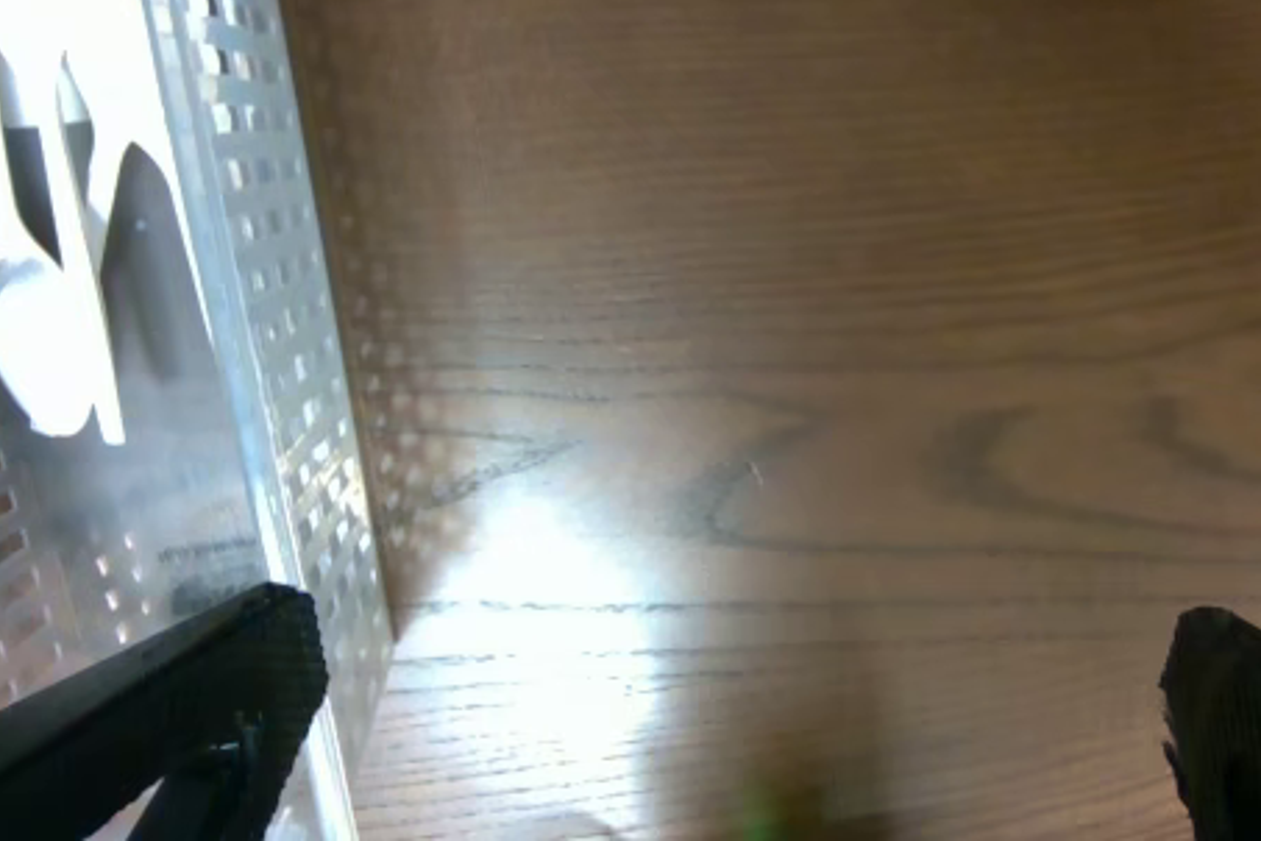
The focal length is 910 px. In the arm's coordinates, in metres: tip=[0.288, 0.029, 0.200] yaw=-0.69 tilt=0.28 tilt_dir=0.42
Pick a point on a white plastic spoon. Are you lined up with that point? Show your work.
White plastic spoon: pixel (23, 296)
Where the gripper would land: (657, 328)
Gap right in the picture: about -0.188 m
Gap up in the picture: about 0.015 m
Picture right, in the arm's axes = (cos(yaw), sin(yaw)) = (cos(-0.69), sin(-0.69)) = (0.771, -0.637)
Picture up, in the arm's axes = (-sin(yaw), cos(yaw)) = (0.637, 0.771)
Move = gap right * picture right + gap up * picture up = -0.188 * (0.771, -0.637) + 0.015 * (0.637, 0.771) = (-0.135, 0.131) m
New position = tip + move = (0.288, 0.029) + (-0.135, 0.131) = (0.153, 0.160) m
Length of the move = sqrt((-0.135)^2 + 0.131^2) = 0.188 m
Lined up (within 0.02 m)? 0.188 >= 0.02, so no
